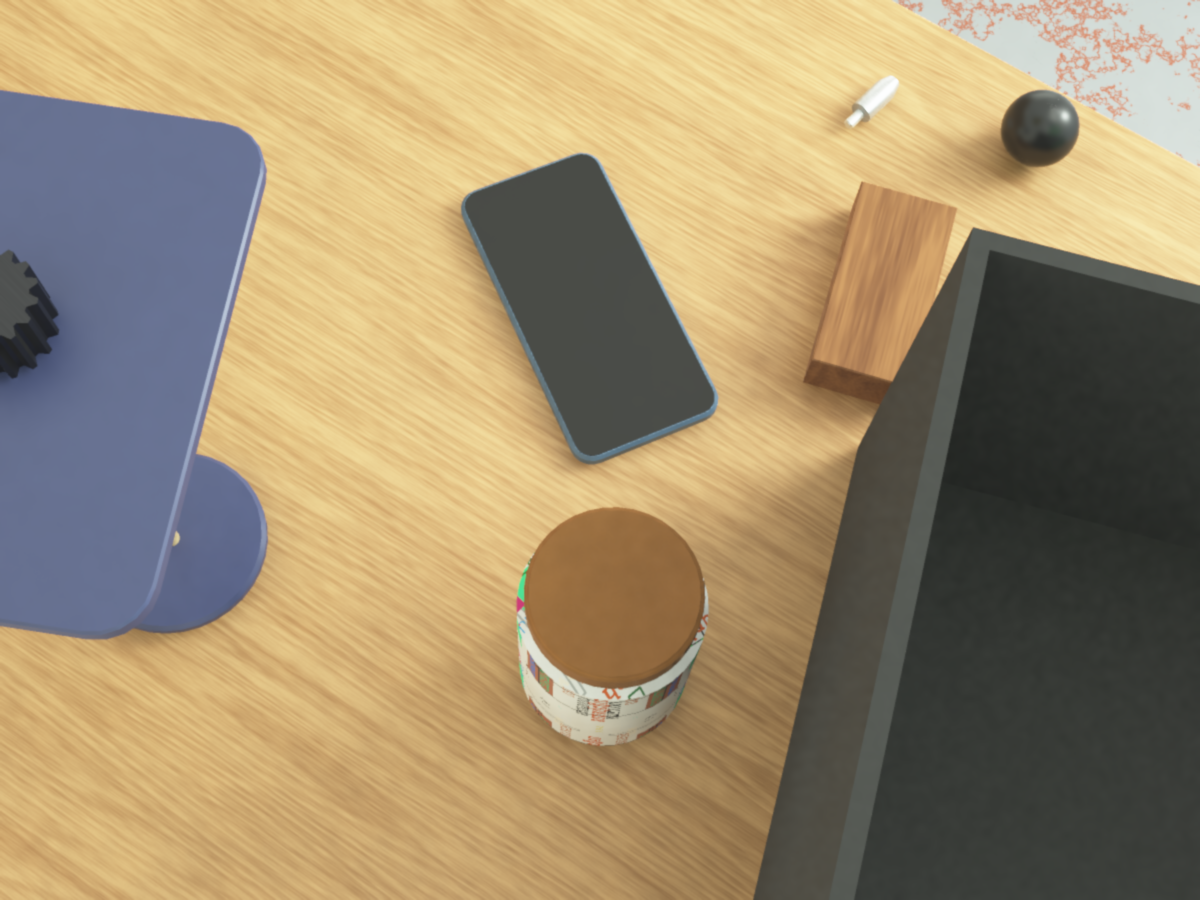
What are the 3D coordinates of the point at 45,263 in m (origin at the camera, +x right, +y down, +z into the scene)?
(-0.191, -0.064, 0.538)

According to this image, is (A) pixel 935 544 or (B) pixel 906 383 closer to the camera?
(B) pixel 906 383

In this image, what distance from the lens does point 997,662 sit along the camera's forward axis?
72.8 cm

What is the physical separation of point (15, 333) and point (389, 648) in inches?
10.66

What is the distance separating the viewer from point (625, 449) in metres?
0.76

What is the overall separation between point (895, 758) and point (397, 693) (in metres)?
0.23

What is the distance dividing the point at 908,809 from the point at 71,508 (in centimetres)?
39.3

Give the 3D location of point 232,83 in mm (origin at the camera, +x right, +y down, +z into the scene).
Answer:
(-195, -195, 830)

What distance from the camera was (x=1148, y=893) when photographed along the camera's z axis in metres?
0.69

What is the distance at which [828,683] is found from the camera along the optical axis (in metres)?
0.63

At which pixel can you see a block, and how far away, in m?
(879, 291), 0.767 m

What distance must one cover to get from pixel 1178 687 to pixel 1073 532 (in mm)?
86

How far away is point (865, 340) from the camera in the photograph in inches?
29.81

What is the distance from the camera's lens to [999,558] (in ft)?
2.45

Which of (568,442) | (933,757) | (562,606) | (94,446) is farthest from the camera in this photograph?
(568,442)

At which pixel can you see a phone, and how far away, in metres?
[588,308], 0.780 metres

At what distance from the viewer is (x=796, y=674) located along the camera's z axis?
0.73 metres

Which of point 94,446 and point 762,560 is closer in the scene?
point 94,446

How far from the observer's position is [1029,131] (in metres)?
0.80
